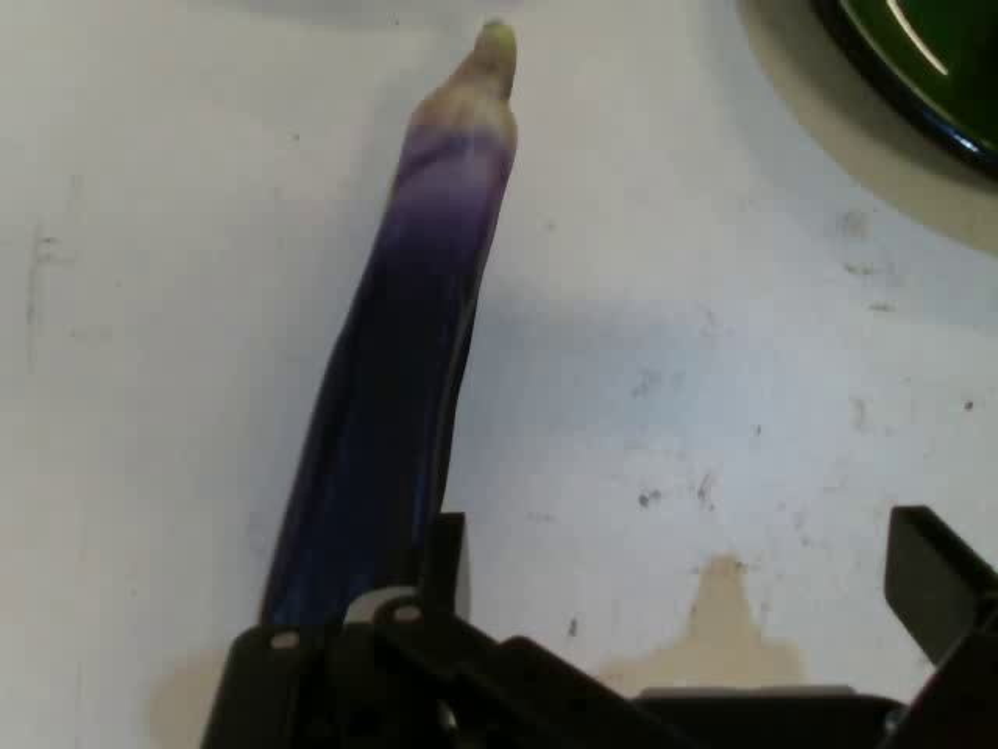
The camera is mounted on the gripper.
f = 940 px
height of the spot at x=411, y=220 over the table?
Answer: About 3.2 centimetres.
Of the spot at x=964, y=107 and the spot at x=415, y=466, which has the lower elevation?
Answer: The spot at x=964, y=107.
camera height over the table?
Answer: About 27.2 centimetres.
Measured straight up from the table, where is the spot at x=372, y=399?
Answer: About 3.6 centimetres.
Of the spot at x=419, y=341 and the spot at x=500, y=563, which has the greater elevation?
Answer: The spot at x=419, y=341.
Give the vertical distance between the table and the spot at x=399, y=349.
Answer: About 3.4 centimetres.
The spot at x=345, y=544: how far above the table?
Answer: About 3.8 centimetres.
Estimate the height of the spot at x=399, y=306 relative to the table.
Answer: About 3.4 centimetres.
